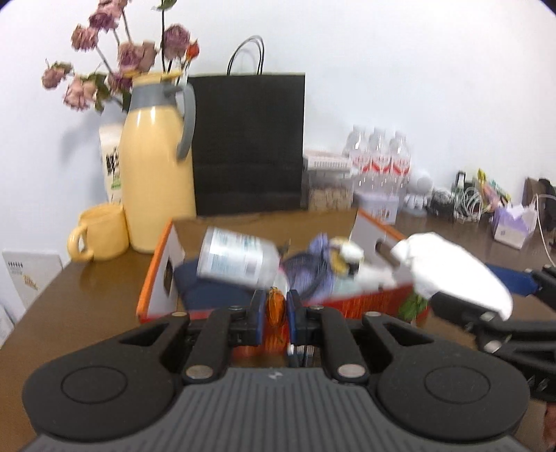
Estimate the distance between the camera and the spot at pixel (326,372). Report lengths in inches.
2.4
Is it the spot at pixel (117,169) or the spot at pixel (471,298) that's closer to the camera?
spot at pixel (471,298)
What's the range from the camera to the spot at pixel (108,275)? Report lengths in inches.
14.0
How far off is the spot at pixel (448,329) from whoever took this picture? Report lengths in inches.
10.3
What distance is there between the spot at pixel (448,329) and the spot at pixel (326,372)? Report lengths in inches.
11.9
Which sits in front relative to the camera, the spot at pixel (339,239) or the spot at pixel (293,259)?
spot at pixel (293,259)
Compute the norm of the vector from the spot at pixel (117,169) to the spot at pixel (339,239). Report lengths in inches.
18.2
